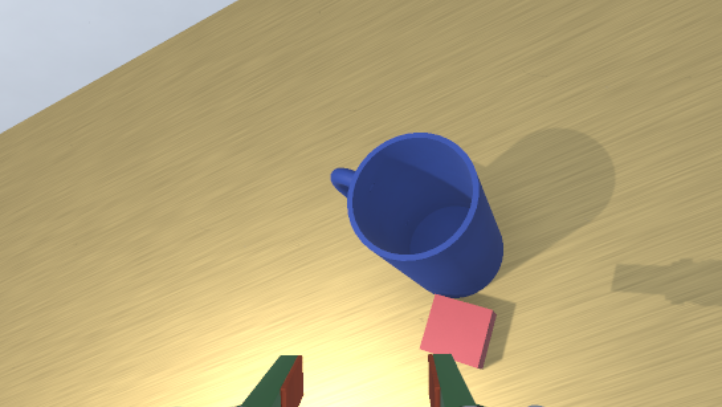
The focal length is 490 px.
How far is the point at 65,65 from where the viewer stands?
759mm

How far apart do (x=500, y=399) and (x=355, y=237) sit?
15.2 cm

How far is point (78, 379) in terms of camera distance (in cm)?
42.9

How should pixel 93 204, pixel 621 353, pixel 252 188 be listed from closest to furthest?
pixel 621 353 < pixel 252 188 < pixel 93 204

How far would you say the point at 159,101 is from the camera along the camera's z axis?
20.08 inches

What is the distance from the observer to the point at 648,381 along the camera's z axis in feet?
0.911

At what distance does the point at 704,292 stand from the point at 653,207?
5.8 centimetres

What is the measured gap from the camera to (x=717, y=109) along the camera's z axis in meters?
0.313

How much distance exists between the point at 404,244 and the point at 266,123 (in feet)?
0.610

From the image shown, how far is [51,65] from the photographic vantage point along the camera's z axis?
2.469ft

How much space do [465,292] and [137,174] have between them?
34.3 centimetres

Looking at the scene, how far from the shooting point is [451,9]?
16.37 inches

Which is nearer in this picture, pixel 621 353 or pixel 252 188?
pixel 621 353

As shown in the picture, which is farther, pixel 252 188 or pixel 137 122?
pixel 137 122

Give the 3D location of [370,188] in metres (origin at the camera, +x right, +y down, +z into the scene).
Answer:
(0.005, -0.008, 0.277)

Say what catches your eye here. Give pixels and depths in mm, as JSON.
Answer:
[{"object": "mug", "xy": [423, 212], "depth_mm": 349}, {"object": "block", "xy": [459, 330], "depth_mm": 305}]

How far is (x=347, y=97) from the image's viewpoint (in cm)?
42.5

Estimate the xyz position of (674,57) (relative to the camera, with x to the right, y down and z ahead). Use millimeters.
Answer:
(216, -100, 334)
